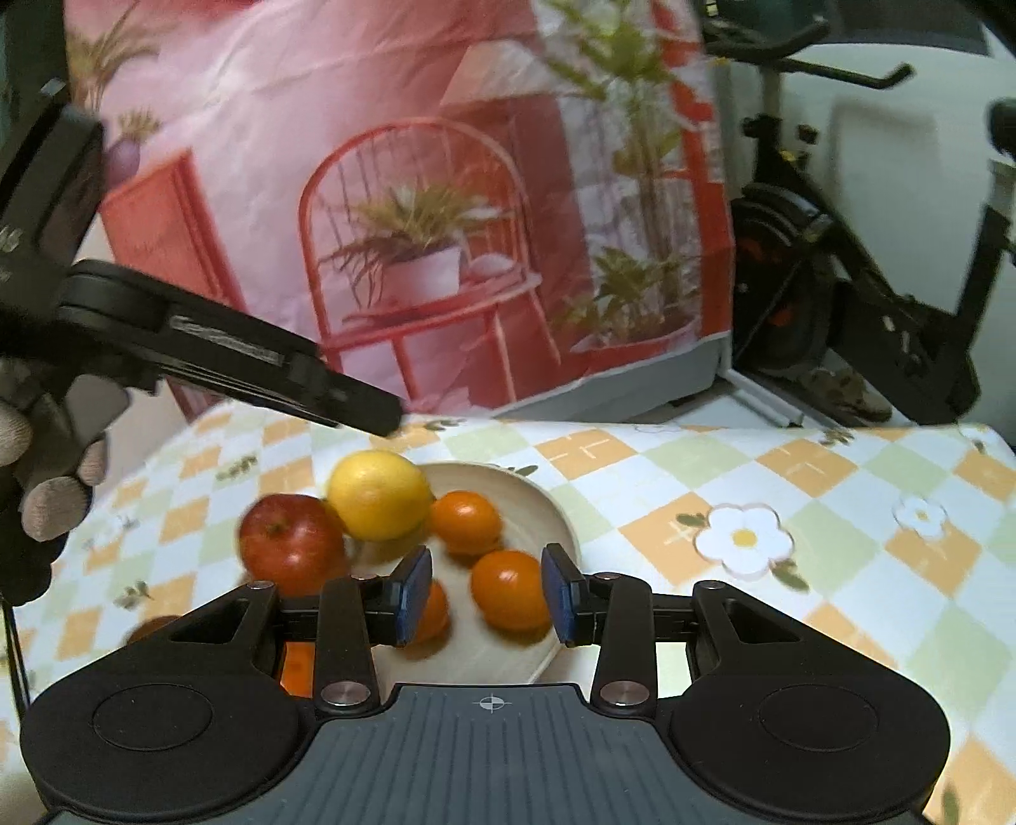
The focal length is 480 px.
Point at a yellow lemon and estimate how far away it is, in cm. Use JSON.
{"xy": [381, 490], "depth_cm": 25.8}
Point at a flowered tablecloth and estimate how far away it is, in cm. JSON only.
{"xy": [792, 508], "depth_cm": 22.8}
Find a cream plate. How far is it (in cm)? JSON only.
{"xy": [558, 513], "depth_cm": 23.7}
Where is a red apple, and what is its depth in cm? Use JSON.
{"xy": [288, 546], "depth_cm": 22.0}
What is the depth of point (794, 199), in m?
0.77
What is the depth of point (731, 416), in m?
1.09
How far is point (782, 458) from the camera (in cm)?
26.5
